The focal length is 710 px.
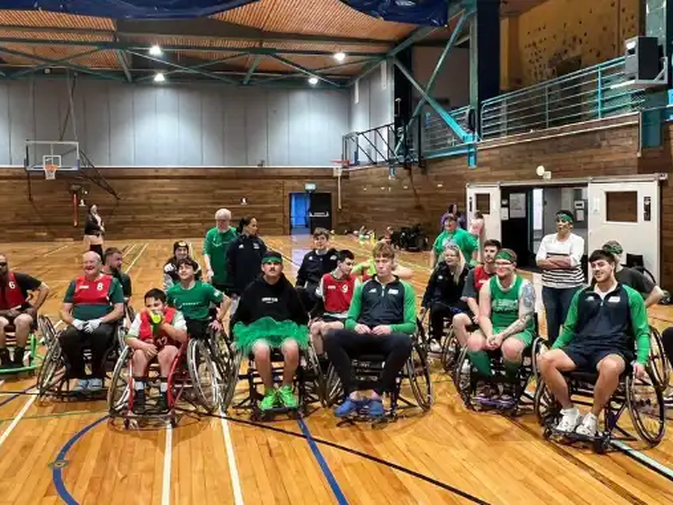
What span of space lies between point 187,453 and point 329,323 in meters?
1.43

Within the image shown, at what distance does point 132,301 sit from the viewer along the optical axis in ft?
35.5

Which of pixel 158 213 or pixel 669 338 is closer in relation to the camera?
pixel 669 338

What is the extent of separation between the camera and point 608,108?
10.9 metres

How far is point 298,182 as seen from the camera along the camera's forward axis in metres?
27.6

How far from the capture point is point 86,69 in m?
24.5

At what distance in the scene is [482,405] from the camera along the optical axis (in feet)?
16.8

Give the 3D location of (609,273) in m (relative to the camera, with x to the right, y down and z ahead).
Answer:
(1.68, 0.13, 4.28)

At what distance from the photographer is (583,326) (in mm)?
4403

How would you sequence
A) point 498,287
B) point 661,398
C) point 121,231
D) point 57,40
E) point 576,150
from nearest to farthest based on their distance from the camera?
point 661,398 → point 498,287 → point 576,150 → point 57,40 → point 121,231

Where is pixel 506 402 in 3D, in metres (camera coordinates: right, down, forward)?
(1.23, 1.08, 5.07)

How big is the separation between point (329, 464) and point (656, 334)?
9.95ft

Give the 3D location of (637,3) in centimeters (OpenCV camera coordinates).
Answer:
(576, -476, 1328)

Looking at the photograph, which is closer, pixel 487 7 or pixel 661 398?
pixel 661 398

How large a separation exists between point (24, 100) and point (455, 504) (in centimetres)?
2585

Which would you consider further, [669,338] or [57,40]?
[57,40]

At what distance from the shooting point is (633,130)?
10218 mm

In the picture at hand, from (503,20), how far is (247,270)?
1400 centimetres

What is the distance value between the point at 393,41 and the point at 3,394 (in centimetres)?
1705

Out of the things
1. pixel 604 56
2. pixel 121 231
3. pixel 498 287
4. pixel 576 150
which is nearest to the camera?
pixel 498 287

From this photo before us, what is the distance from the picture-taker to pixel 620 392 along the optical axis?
13.9 feet

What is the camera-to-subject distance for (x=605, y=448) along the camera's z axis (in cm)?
415

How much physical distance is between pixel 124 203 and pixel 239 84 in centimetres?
612
